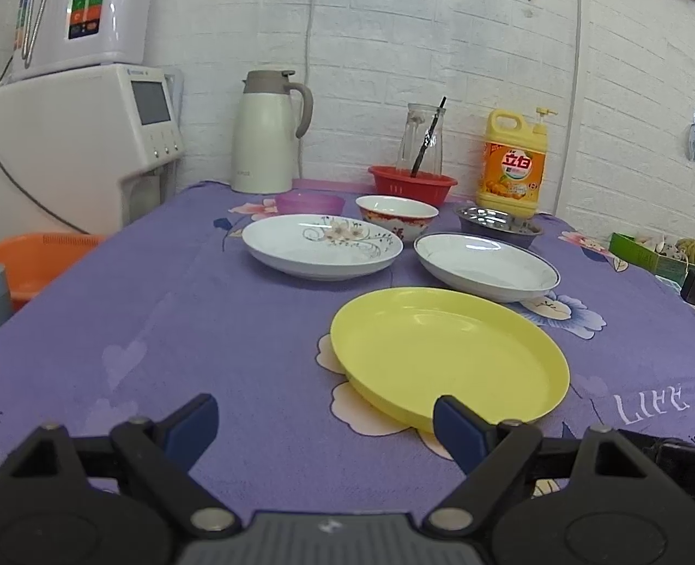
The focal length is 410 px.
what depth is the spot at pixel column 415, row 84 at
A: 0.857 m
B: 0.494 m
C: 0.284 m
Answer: A: 0.857 m
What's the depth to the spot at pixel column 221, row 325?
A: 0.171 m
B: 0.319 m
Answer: B: 0.319 m
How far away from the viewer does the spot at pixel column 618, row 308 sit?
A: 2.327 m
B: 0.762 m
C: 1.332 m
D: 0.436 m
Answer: D: 0.436 m
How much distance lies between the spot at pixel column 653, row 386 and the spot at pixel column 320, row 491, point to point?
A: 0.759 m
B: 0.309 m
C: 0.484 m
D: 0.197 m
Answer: B: 0.309 m
